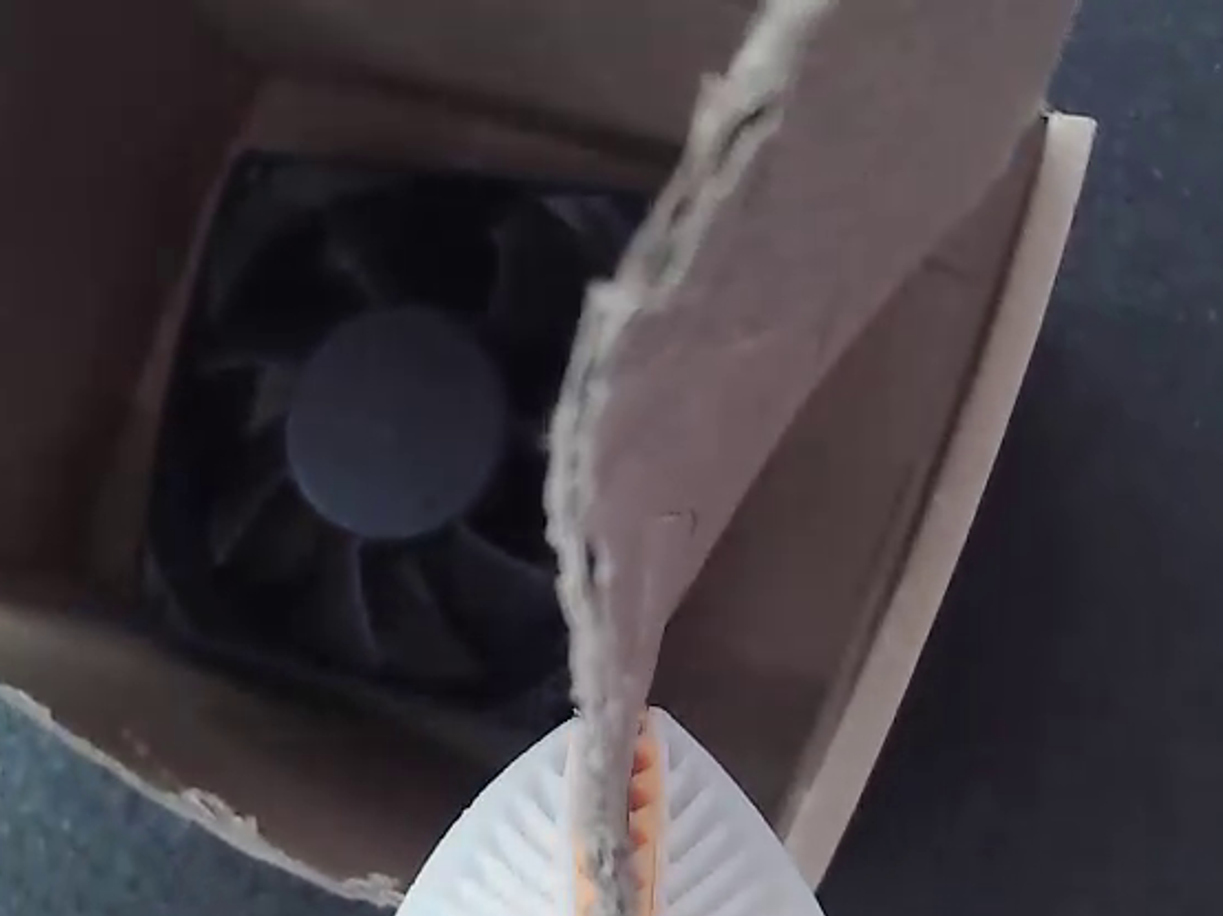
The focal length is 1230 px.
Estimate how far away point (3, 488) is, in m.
0.219
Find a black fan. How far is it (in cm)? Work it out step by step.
Location: (347, 524)
Edge pixels: (343, 674), (424, 177)
Size in pixels = sqrt((424 - 343)**2 + (674 - 177)**2) = 504 px
Physical size ~ 9.2 cm
Distance = focal length * physical size / size in pixels = 1230 * 9.2 / 504 = 22.5 cm
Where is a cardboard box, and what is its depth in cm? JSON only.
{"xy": [833, 519], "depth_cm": 22.3}
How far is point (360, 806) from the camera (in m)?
0.178
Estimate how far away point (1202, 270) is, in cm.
21.3
